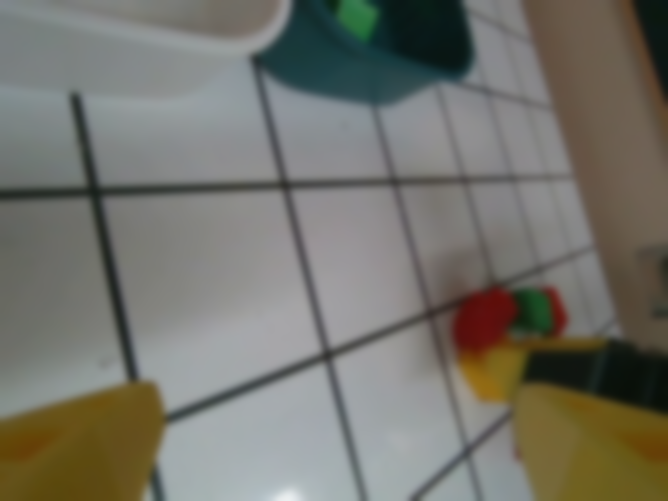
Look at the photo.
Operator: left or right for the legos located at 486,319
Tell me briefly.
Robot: Right, I think.
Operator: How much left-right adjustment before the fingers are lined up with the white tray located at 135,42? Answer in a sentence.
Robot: I'd say 2.6 inches left.
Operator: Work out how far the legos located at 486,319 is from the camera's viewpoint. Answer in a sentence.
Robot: Its depth is about 12.1 inches.
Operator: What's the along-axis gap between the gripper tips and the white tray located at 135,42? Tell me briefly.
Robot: 3.2 inches or so.
